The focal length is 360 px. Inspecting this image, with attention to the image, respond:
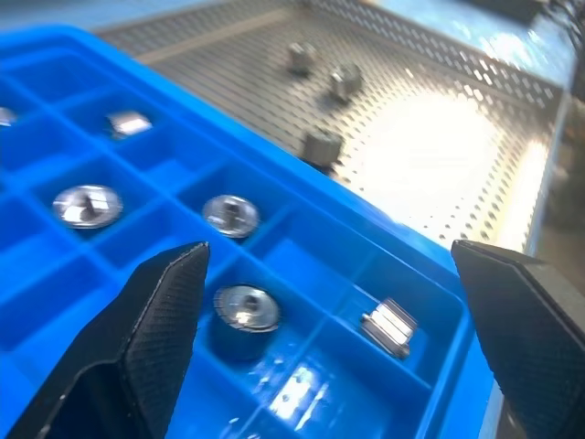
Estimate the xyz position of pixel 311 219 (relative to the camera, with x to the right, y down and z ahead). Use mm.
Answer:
(11, -2, 222)

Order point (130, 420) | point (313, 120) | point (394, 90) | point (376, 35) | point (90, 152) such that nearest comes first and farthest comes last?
1. point (130, 420)
2. point (90, 152)
3. point (313, 120)
4. point (394, 90)
5. point (376, 35)

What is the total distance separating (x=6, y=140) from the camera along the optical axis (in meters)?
0.222

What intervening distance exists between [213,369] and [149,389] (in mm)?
96

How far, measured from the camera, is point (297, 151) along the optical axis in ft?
1.054

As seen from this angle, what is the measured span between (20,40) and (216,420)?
11.23 inches

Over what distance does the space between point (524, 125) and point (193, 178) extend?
41.7 cm

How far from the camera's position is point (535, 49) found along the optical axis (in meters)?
0.632

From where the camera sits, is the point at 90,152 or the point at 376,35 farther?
the point at 376,35

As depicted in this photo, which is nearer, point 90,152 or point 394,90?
point 90,152

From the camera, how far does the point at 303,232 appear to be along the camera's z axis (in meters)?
0.230

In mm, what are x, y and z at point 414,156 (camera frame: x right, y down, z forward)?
(120, -65, 352)

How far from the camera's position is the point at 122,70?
25.6 cm

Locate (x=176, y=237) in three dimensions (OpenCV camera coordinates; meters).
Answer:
(-0.072, 0.009, 0.220)

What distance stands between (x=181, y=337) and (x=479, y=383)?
0.130 meters

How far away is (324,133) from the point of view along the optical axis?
0.304 meters

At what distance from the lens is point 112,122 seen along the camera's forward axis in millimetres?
244

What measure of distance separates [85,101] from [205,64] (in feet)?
0.579

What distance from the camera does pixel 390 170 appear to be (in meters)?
0.330

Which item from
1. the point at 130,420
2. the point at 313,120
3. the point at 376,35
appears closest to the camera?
the point at 130,420

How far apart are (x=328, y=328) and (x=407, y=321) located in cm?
4.2

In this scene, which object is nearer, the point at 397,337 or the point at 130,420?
the point at 130,420

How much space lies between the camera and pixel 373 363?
0.173m
